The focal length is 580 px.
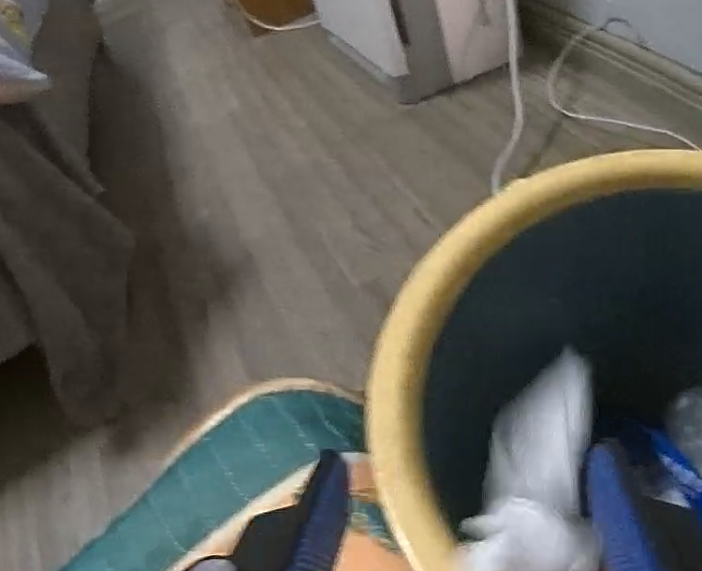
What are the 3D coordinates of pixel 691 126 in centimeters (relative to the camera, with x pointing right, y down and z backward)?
(42.5, -21.3, -62.6)

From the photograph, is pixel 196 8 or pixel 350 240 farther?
pixel 196 8

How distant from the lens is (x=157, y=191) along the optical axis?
0.950 meters

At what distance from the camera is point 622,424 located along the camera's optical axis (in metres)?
0.336

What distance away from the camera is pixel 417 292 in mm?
238

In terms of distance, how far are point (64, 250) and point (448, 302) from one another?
21.86 inches

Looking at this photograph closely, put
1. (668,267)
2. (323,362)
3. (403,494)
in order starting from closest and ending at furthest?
(403,494), (668,267), (323,362)

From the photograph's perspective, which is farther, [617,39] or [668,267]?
[617,39]

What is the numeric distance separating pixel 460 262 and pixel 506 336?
0.158 feet

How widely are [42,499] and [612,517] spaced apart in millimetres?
688

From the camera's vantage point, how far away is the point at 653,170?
9.93 inches

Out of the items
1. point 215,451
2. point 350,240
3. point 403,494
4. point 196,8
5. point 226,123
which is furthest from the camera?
point 196,8

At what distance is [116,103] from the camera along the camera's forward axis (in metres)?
1.371

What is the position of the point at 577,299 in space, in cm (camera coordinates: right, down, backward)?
(11.7, 0.7, -28.3)

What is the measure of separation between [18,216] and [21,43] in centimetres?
32.1

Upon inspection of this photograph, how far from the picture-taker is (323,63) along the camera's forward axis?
108.4cm

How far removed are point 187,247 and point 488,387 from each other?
2.045 ft

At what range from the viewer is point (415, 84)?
33.59 inches

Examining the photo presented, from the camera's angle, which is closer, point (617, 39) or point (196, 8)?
point (617, 39)

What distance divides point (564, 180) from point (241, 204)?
2.065 ft

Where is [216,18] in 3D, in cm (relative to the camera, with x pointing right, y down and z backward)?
(-44.4, -81.0, -161.0)

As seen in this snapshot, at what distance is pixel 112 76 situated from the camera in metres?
1.571

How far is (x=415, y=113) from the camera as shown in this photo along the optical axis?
2.780 ft
